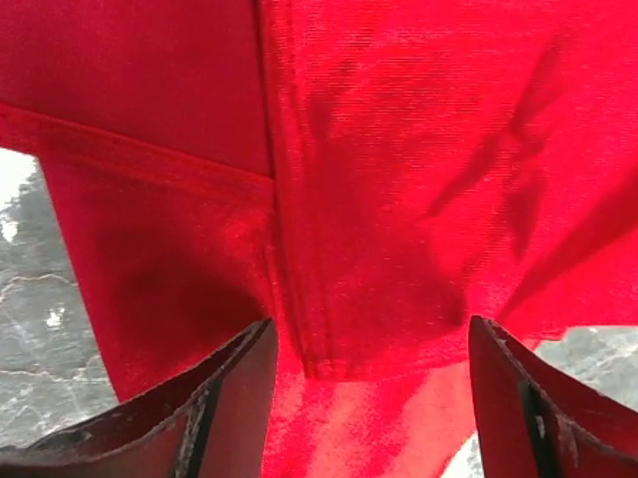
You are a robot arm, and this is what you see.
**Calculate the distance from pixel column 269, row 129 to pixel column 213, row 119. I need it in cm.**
1.3cm

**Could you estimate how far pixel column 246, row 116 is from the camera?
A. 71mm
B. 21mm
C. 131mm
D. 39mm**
C.

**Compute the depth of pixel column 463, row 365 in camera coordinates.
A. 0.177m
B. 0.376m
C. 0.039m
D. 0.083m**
A.

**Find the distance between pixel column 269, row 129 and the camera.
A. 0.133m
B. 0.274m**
A.

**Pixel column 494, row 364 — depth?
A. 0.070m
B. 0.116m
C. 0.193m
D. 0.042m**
B.

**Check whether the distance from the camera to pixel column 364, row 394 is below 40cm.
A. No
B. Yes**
B.

